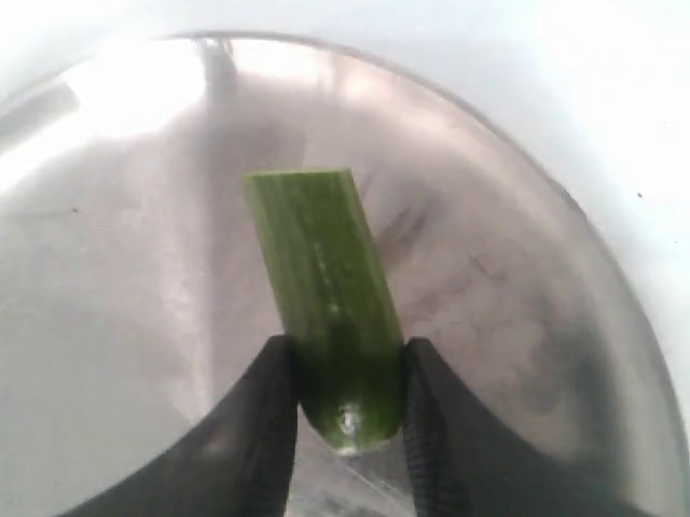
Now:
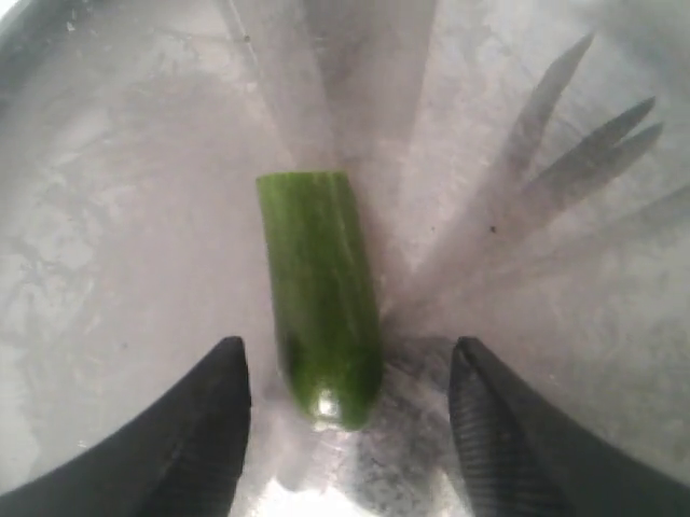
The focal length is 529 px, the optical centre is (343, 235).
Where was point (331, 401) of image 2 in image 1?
moved
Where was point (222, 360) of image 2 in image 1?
on the gripper
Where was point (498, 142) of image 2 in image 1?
hidden
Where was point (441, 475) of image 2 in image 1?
out of view
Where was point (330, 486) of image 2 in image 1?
out of view
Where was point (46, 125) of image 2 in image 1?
out of view
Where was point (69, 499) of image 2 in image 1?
on the gripper
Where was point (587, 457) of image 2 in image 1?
on the gripper
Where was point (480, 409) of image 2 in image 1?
on the gripper
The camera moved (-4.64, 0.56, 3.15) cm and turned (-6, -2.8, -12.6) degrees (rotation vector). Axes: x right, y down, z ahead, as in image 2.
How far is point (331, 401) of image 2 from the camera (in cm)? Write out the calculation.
In image 1: it moved, so can't triangulate
Depth by eye ≈ 12.2 cm
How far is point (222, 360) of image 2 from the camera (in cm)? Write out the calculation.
In image 1: it moves with the camera, so can't triangulate
Depth by eye ≈ 10.2 cm
